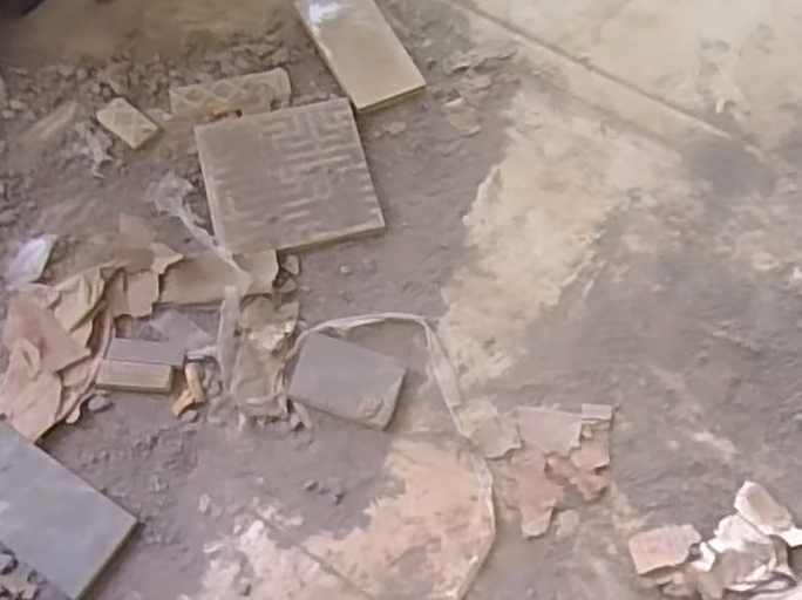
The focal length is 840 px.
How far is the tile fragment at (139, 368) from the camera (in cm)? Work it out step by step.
Edges: (103, 360), (180, 368)
Real size ≈ 6.0 cm
Size in the image = √((180 − 103)² + (368 − 360)²) = 77 px
Depth = focal length × real size / size in the image = 840 × 6.0 / 77 = 65.5 cm
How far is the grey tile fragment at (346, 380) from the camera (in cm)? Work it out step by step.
Edges: (296, 363), (398, 397)
Real size ≈ 8.3 cm
Size in the image = √((398 − 296)² + (397 − 363)²) = 108 px
Depth = focal length × real size / size in the image = 840 × 8.3 / 108 = 64.6 cm
